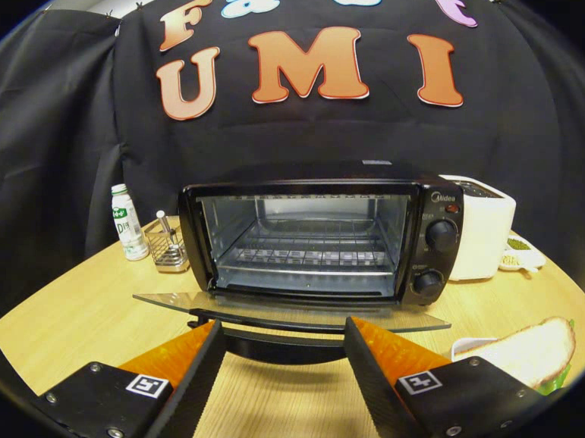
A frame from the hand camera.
Input: am i right that pixel x=128, y=321 is further from camera than the white plate @ x=467, y=345
Output: yes
Input: Is the camera more than 60 centimetres away from the white toaster @ x=483, y=233?
Output: no
Input: Estimate the distance from the camera to the black toaster oven @ x=324, y=236.
Output: approximately 42.2 centimetres
Input: Find the distance between the small white bottle @ x=127, y=222 and the camera.
Output: approximately 42.8 centimetres
Input: Is pixel x=303, y=255 further away from the camera than pixel x=408, y=120?
Output: no
Input: Which of these two is further from the camera: pixel x=289, y=371, pixel x=397, y=298?
Output: pixel x=397, y=298
